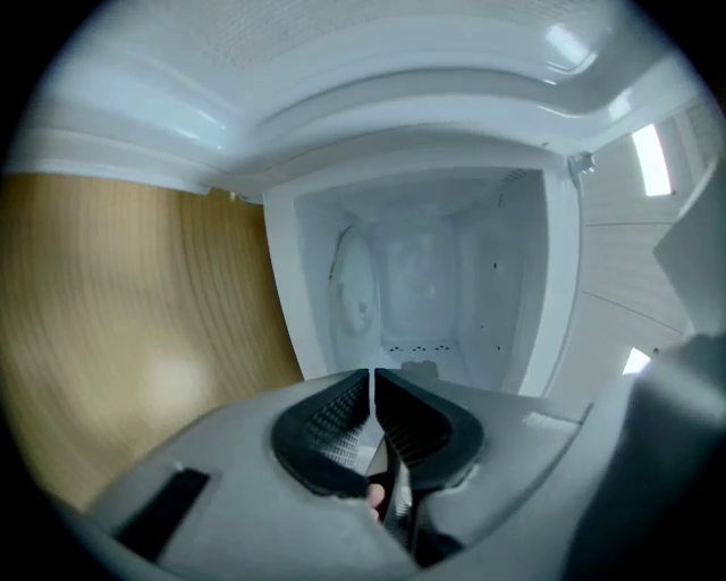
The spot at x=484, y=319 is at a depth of 22.4 cm.
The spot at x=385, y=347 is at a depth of 38.8 cm.
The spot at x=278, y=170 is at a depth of 8.0 cm.
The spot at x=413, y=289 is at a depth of 35.3 cm.
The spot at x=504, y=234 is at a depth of 14.5 cm.
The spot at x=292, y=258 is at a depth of 11.8 cm.
